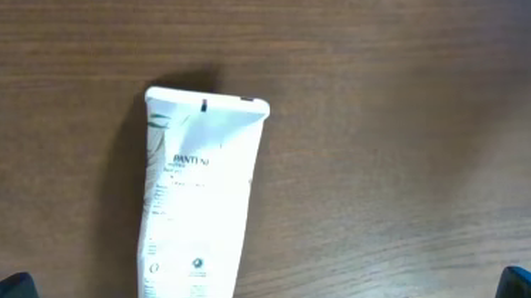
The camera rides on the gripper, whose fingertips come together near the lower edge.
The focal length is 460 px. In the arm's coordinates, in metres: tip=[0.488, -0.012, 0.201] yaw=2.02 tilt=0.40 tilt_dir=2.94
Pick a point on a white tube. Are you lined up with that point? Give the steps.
White tube: at (205, 127)
Going straight down, the gripper lands at: (191, 149)
Offset right in the image ~ 0.008 m
Offset up in the image ~ 0.013 m
Image right, in the arm's axes = (cos(yaw), sin(yaw)) = (cos(2.02), sin(2.02)) = (-0.434, 0.901)
Image up, in the arm's axes = (-sin(yaw), cos(yaw)) = (-0.901, -0.434)
Move = offset right * image right + offset up * image up = 0.008 * (-0.434, 0.901) + 0.013 * (-0.901, -0.434) = (-0.015, 0.002) m
Target = tip + move = (0.488, -0.012) + (-0.015, 0.002) = (0.473, -0.010) m
Distance to move = sqrt((-0.015)**2 + 0.002**2) = 0.015 m
Lined up (within 0.02 m)? 0.015 < 0.02, so yes
